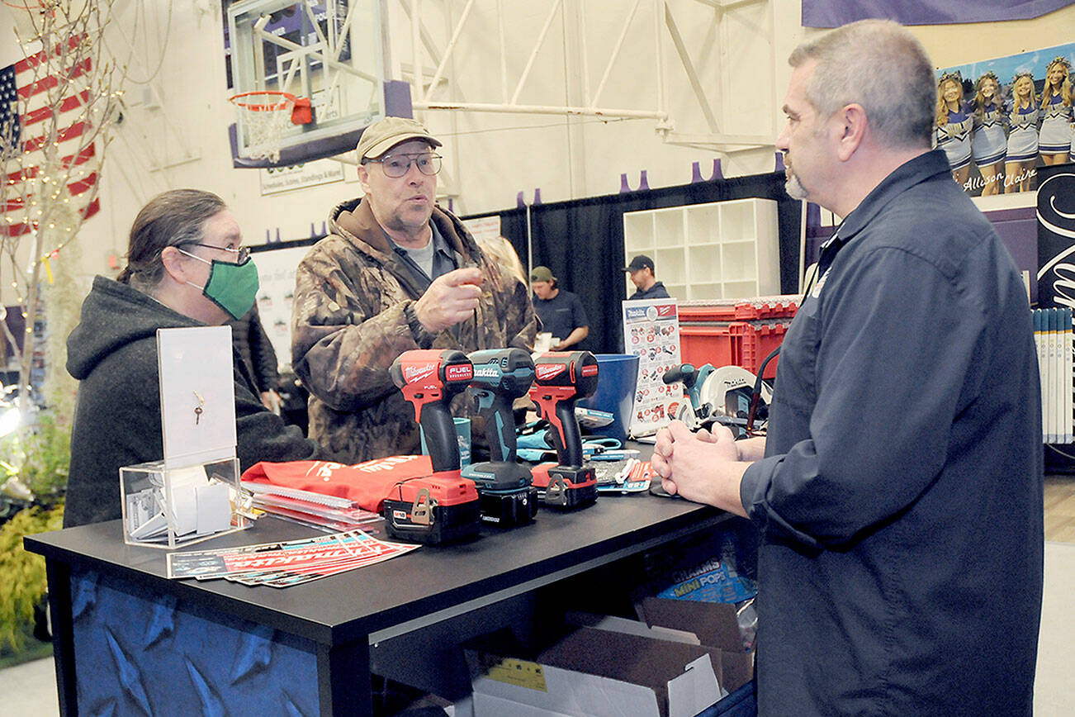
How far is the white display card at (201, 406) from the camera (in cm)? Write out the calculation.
Opposite edges: (193, 327), (201, 464)
True span ≈ 22.0 cm
Span in the image = √((201 - 193)² + (464 - 327)²) = 137 px
Focal length ≈ 880 px
Depth = focal length × true span / span in the image = 880 × 22.0 / 137 = 141.3 cm
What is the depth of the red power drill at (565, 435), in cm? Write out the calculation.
Opposite edges: (566, 353), (566, 509)
True span ≈ 26.9 cm
Span in the image = 509 - 353 = 156 px
Depth = focal length × true span / span in the image = 880 × 26.9 / 156 = 151.7 cm
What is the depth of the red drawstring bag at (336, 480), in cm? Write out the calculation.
Opposite edges: (241, 480), (432, 471)
True span ≈ 32.9 cm
Span in the image = √((432 - 241)² + (480 - 471)²) = 191 px
Depth = focal length × true span / span in the image = 880 × 32.9 / 191 = 151.6 cm
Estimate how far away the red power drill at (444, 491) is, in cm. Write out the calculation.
Opposite edges: (432, 349), (431, 546)
True span ≈ 30.0 cm
Span in the image = √((432 - 431)² + (546 - 349)²) = 197 px
Depth = focal length × true span / span in the image = 880 × 30.0 / 197 = 134.0 cm
